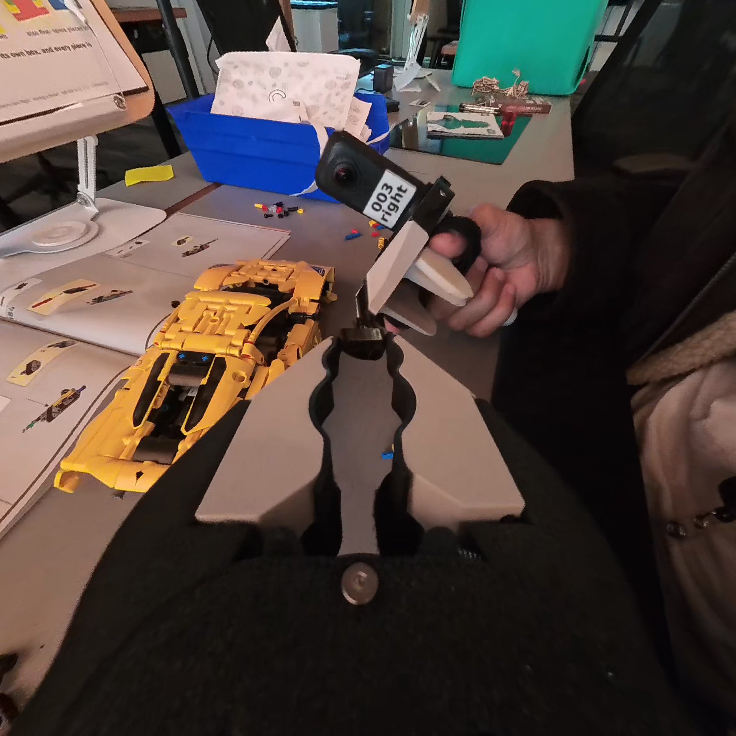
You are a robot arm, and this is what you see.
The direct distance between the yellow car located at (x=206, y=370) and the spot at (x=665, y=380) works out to 0.356m.
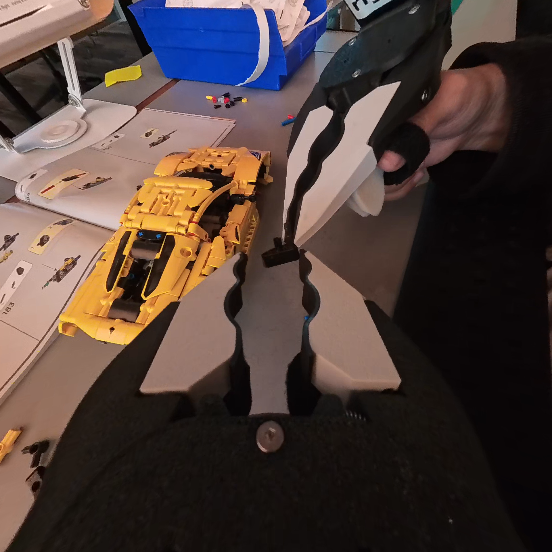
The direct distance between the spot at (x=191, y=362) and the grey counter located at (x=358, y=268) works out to 0.192m.
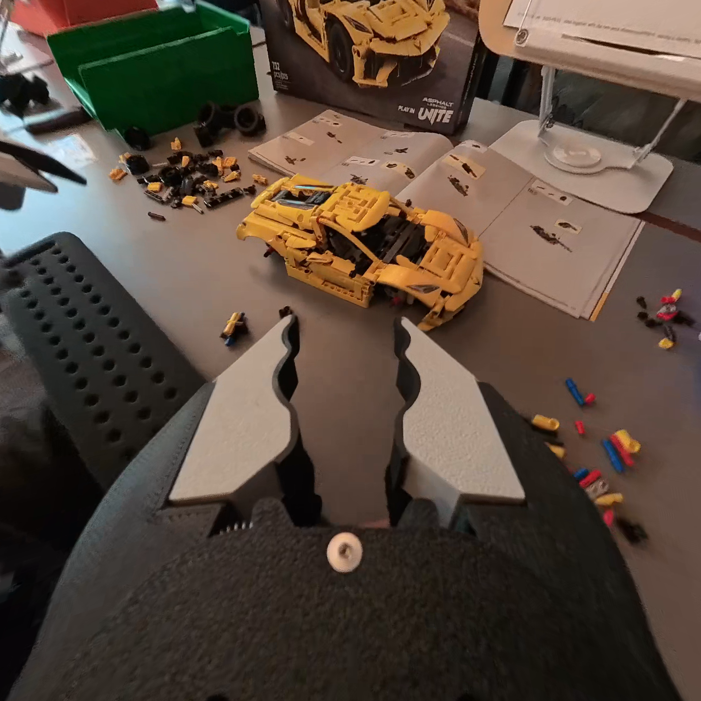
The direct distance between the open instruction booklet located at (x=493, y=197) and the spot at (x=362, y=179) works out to 0.173m.
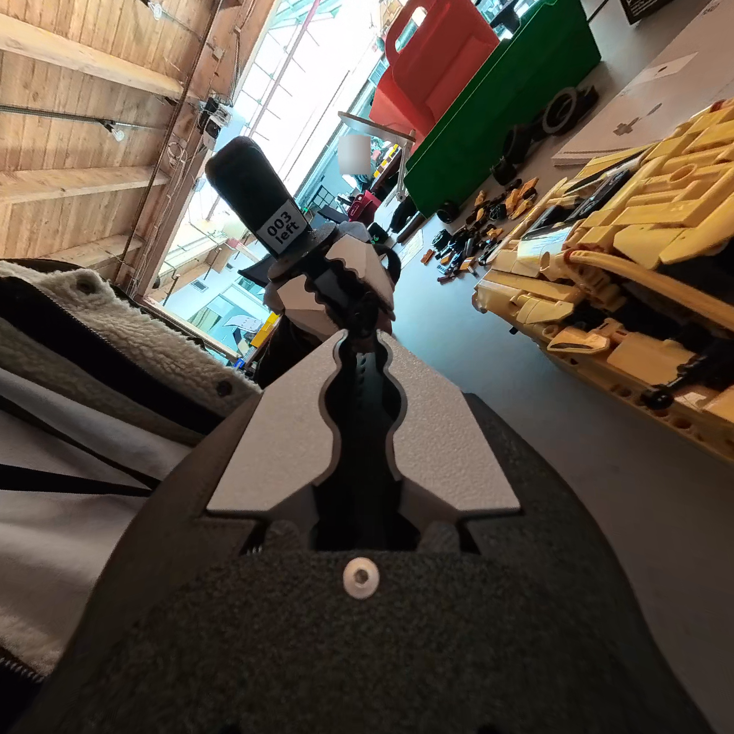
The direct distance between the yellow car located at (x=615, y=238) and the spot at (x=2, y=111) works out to 4.398m.
